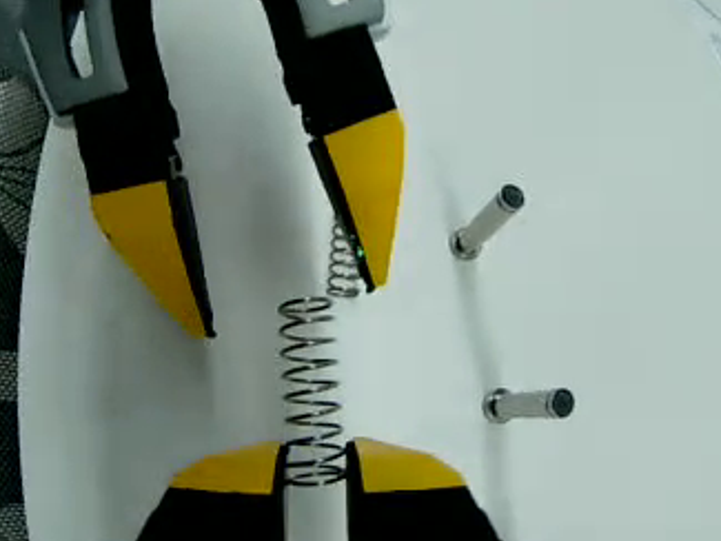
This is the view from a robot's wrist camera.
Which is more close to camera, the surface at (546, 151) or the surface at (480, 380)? The surface at (480, 380)
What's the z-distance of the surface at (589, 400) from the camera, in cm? 22.1 centimetres
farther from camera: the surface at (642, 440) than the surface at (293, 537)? Yes
